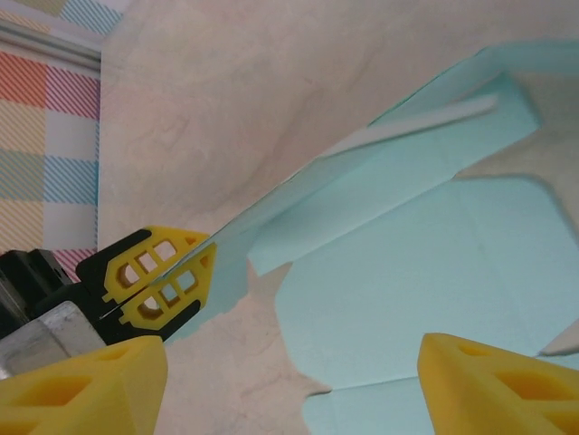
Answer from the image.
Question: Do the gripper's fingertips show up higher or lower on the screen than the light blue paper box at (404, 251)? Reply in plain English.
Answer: In the camera image, the gripper's fingertips appear lower than the light blue paper box at (404, 251).

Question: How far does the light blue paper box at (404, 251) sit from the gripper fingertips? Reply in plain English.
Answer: Around 15.5 cm, I'd say.

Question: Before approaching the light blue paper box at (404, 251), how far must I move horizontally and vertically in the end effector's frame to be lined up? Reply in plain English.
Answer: You'd move 7.5 cm right and 4.7 cm down.

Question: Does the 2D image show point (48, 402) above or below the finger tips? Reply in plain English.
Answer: Point (48, 402) appears below the finger tips in the 2D image.

